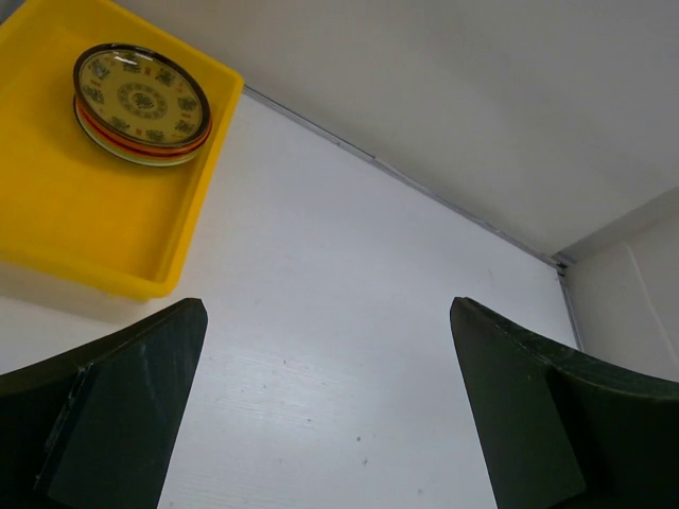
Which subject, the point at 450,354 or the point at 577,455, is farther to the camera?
the point at 450,354

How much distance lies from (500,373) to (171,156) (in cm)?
47.7

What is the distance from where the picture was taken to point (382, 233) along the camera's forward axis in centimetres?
70.0

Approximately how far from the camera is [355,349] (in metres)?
0.559

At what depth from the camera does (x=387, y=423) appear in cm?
53.2

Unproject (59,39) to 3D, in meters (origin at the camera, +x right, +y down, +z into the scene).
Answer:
(-0.356, -0.278, 0.518)

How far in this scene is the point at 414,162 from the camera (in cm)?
81.7

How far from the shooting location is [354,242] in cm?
65.2

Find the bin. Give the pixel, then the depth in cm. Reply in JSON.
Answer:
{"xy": [96, 223], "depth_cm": 44.1}

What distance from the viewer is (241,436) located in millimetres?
426

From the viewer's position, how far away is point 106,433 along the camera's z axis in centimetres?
8.8

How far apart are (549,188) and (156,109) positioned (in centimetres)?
73.8

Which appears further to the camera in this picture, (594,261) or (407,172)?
(594,261)

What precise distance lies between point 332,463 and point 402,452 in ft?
0.346

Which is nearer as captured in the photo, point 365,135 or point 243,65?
point 243,65

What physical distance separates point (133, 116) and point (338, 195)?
0.320m

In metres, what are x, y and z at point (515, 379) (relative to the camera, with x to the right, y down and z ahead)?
(0.041, 0.028, 0.097)

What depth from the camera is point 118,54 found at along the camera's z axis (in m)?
0.495
